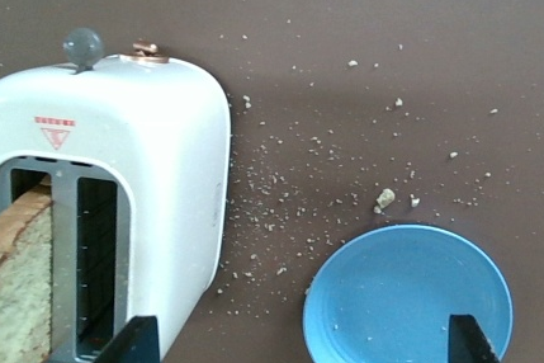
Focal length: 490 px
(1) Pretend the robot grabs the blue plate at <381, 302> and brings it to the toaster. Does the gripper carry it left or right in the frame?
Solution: left
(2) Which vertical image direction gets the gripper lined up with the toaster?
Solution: up
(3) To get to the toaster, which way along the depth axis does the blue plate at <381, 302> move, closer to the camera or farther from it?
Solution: closer
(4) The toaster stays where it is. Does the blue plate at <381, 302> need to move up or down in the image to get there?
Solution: up
